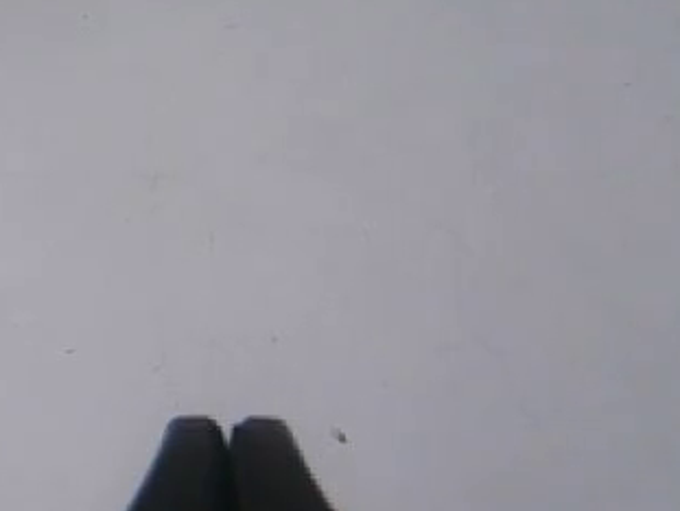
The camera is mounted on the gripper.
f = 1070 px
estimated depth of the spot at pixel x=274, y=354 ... 28.9 cm
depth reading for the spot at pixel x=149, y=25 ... 40.1 cm
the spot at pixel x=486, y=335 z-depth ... 28.5 cm
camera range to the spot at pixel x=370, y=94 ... 35.5 cm
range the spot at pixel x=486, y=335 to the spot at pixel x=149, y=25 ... 19.2 cm
